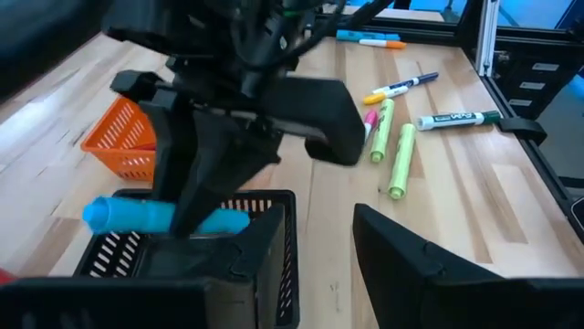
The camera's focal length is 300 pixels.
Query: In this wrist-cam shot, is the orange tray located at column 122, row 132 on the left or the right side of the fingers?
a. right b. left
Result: b. left
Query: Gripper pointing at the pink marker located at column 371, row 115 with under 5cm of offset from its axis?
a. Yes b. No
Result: b. No
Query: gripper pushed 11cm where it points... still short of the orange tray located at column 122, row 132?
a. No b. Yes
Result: b. Yes
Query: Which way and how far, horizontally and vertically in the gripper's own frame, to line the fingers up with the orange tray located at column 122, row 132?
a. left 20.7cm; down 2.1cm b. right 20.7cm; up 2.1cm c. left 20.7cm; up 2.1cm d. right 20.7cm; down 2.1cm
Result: a. left 20.7cm; down 2.1cm
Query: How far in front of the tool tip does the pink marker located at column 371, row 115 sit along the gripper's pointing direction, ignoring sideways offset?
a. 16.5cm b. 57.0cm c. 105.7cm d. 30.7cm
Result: d. 30.7cm
